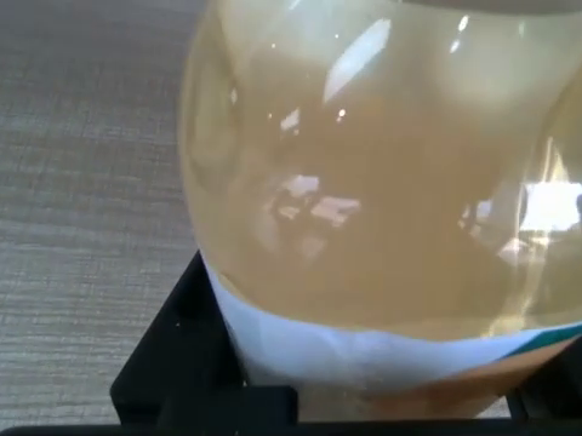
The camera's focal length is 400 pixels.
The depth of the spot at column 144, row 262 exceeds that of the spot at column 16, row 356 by 3 cm.
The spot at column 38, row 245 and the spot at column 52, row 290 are 2 cm apart.
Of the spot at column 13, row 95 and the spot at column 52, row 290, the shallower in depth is the spot at column 52, row 290.
